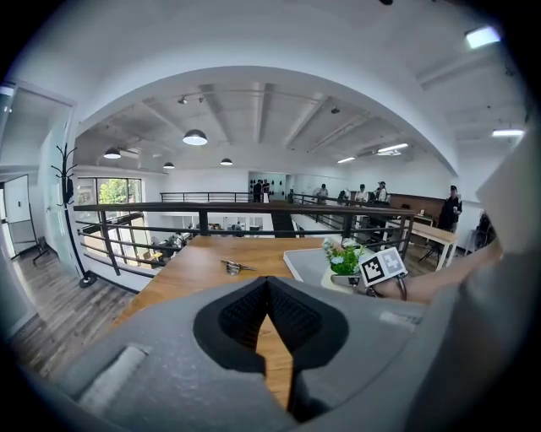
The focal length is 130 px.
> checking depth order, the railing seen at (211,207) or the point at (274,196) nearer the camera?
The railing seen at (211,207)
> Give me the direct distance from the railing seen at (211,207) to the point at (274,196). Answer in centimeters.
640.8 centimeters
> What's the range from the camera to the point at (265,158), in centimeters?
639.9 centimeters
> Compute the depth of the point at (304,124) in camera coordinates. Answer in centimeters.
389.0 centimeters
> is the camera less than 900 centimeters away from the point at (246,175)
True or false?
True
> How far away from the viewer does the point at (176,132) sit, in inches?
160.5 inches
